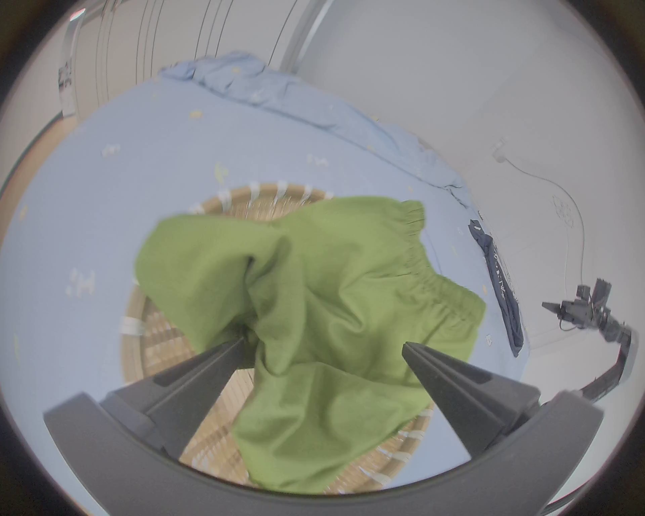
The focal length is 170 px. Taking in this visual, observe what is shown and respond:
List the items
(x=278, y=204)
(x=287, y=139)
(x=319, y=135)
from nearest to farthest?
(x=278, y=204), (x=287, y=139), (x=319, y=135)

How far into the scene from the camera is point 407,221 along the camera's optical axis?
149 mm

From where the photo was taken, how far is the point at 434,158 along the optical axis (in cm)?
69.8

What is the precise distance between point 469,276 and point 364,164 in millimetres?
458

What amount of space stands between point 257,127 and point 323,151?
0.157 m

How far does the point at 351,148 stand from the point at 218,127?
1.135 ft

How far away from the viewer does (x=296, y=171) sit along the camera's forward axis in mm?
289

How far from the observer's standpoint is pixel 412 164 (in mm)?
581

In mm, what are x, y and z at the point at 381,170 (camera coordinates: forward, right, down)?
(461, 171, -256)

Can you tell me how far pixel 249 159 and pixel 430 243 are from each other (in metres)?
0.439

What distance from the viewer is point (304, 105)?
0.408 m

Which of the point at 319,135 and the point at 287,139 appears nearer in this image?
the point at 287,139

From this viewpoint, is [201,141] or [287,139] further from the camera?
[287,139]

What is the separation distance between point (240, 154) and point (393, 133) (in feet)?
2.174

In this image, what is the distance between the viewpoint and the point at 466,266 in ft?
1.493

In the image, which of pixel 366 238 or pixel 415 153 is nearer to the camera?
pixel 366 238

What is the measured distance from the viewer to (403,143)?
57.0 centimetres

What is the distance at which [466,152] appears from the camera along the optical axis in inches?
44.53

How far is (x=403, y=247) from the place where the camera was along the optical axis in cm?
14.7

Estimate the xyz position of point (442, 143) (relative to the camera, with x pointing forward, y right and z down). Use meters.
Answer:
(1.390, 1.263, -1.202)

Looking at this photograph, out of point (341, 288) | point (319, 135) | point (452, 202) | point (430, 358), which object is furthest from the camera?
point (452, 202)

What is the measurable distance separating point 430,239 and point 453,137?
1.804m

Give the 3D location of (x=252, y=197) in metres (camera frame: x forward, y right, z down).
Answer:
(0.136, -0.059, -0.051)
